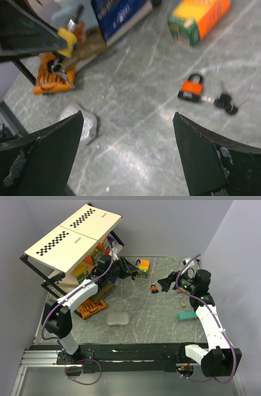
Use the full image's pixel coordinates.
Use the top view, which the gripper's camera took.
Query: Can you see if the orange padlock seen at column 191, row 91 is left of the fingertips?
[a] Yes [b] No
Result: b
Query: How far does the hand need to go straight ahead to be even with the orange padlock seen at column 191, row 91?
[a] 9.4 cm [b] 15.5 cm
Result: b
